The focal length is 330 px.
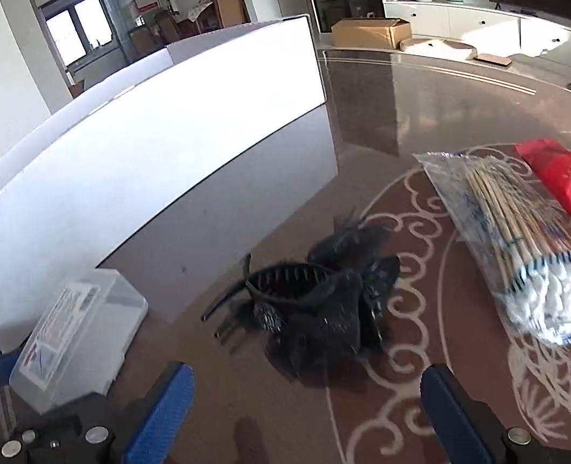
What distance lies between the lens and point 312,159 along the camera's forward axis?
257 millimetres

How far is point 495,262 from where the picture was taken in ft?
0.440

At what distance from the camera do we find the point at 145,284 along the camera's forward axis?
0.201 meters

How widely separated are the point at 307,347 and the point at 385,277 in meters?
0.044

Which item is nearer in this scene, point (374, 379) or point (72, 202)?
point (374, 379)

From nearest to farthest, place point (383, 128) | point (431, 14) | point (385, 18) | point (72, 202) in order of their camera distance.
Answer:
point (72, 202) < point (383, 128) < point (431, 14) < point (385, 18)

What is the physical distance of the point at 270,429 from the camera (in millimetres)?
117

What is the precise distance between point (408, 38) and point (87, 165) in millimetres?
2872

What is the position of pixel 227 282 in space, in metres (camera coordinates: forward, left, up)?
(0.183, 0.033, -0.028)

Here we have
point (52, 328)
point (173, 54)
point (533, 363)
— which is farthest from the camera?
point (173, 54)

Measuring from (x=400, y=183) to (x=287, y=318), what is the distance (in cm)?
13.1

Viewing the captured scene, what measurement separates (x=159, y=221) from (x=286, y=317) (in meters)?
0.169

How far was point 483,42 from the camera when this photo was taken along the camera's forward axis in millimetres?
1948

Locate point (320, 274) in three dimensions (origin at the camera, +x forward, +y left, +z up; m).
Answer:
(0.134, -0.014, -0.017)

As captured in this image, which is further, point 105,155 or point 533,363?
point 105,155

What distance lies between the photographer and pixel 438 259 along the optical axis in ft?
0.518

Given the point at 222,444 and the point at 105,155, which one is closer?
the point at 222,444

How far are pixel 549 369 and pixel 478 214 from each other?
8.9 centimetres

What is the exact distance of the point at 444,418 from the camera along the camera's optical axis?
0.256 ft

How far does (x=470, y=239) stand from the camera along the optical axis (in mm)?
154

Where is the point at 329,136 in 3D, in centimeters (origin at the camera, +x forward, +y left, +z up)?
(28.0, -3.7, 8.4)

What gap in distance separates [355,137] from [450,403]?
0.231m

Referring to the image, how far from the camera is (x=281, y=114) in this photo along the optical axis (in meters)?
0.314
